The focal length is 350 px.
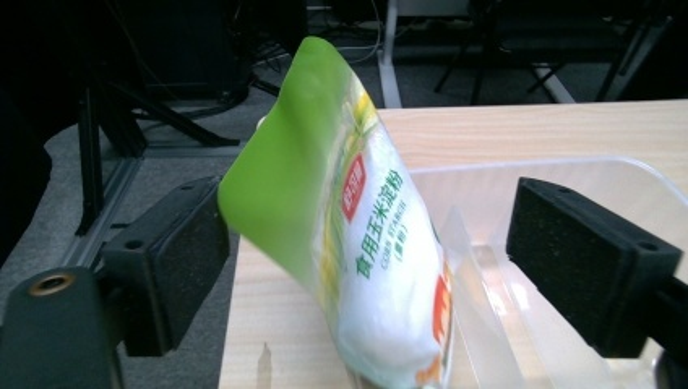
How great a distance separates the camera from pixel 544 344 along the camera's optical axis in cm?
25.8

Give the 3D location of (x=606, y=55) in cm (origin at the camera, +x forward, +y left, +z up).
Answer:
(99.4, -74.6, 39.6)

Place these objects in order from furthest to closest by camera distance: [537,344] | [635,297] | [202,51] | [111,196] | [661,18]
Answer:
[661,18] → [202,51] → [111,196] → [537,344] → [635,297]

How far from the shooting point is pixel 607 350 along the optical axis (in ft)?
0.237

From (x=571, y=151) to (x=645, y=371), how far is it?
23.6 centimetres

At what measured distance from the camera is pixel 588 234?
2.90 inches

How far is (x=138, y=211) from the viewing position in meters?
1.133

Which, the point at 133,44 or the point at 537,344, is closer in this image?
the point at 537,344

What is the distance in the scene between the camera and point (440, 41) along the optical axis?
1834 millimetres

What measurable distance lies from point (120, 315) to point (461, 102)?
156.3cm

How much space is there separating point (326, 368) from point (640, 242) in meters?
0.225

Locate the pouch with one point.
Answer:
(357, 243)

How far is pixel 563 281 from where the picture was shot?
8.1 centimetres

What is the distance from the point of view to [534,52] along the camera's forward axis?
0.989 metres

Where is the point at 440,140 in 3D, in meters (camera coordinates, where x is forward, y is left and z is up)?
(0.409, -0.112, 0.064)

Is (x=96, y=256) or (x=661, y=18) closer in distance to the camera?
(x=96, y=256)

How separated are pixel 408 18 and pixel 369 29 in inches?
8.56

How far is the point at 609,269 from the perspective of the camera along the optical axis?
69 mm
